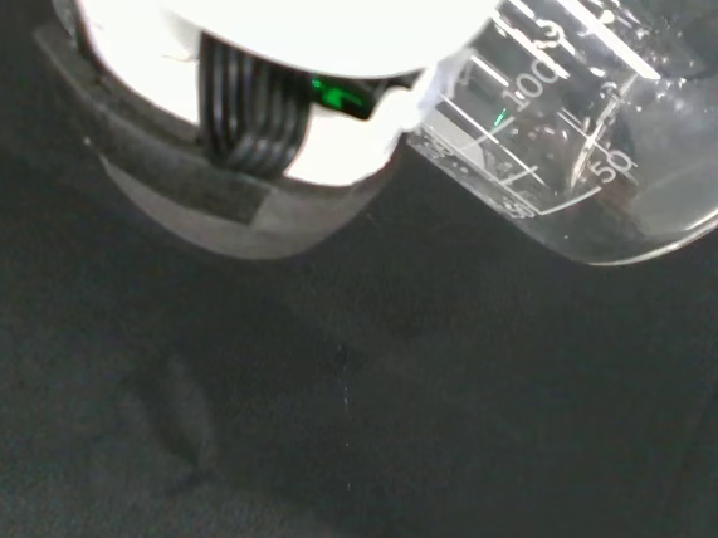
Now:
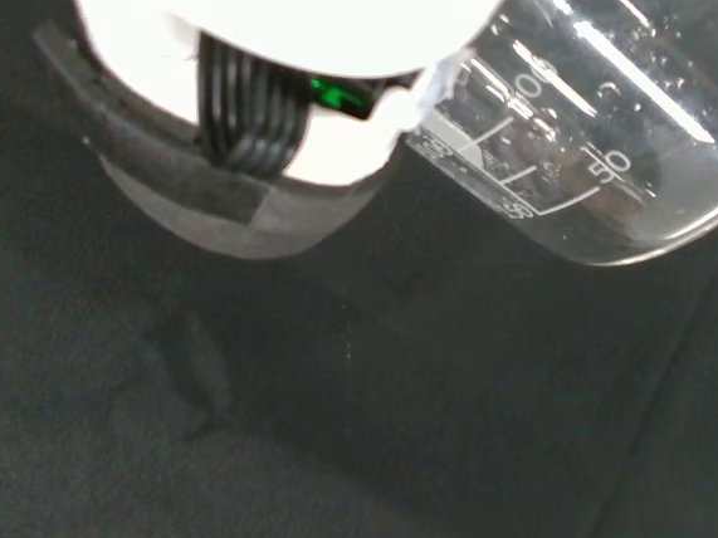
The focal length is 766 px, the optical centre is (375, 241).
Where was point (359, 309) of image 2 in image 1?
[355, 351]
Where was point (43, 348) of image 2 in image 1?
[16, 396]
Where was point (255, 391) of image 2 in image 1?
[245, 441]
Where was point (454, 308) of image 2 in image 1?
[461, 349]
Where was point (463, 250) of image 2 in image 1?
[467, 286]
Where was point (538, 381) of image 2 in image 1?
[559, 428]
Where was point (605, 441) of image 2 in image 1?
[639, 496]
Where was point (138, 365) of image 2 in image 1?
[117, 413]
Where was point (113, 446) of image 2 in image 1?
[91, 502]
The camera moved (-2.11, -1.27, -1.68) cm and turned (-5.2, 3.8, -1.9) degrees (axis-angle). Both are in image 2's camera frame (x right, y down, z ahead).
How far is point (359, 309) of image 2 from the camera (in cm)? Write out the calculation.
In image 1: (355, 351)
Lens distortion: small
Without the rotation = (355, 351) rotated by (5.2, -3.8, 1.9) degrees = (302, 279)
Shift in x = 302 - 359 = -57 px
Pixels from centre = 302 - 375 = -73 px
Depth = (focal length * move right - pixels from centre * move ahead) / shift = (766 * (-2.11) - (-73) * (-1.68)) / (-57) = (-1616.26 - 122.64) / (-57) = -1738.9 / (-57) = 30.5 cm
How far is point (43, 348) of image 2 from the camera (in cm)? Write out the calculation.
In image 1: (16, 396)
Lens distortion: small
Without the rotation = (16, 396) rotated by (5.2, -3.8, 1.9) degrees = (-47, 316)
Shift in x = -47 - 43 = -90 px
Pixels from centre = -47 - 375 = -422 px
Depth = (focal length * move right - pixels from centre * move ahead) / shift = (766 * (-2.11) - (-422) * (-1.68)) / (-90) = (-1616.26 - 708.96) / (-90) = -2325.22 / (-90) = 25.8 cm
